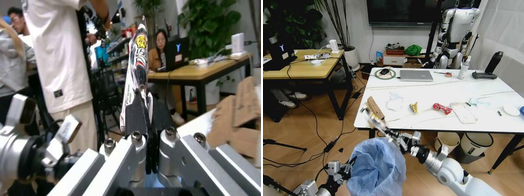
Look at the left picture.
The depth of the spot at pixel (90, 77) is 0.84 meters.
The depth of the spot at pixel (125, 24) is 3.99 meters.
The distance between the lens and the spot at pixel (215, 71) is 1.08 meters.
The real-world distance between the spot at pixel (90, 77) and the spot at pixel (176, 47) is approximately 1.10 meters.
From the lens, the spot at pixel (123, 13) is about 3.93 meters away.
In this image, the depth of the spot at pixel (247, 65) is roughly 1.30 meters.
